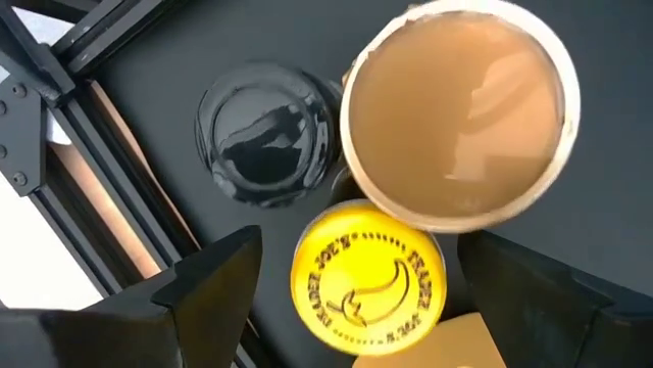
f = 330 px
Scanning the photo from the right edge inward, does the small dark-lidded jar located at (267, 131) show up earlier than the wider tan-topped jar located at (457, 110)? No.
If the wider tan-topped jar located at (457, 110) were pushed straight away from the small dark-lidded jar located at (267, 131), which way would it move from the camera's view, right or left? Right.
